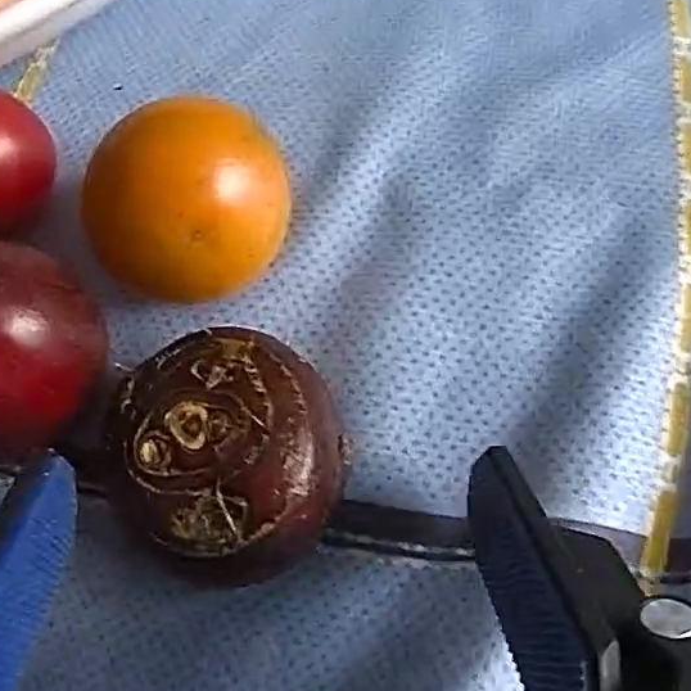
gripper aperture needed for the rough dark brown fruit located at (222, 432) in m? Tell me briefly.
About 0.040 meters.
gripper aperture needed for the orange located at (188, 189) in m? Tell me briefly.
That'd be about 0.037 meters.
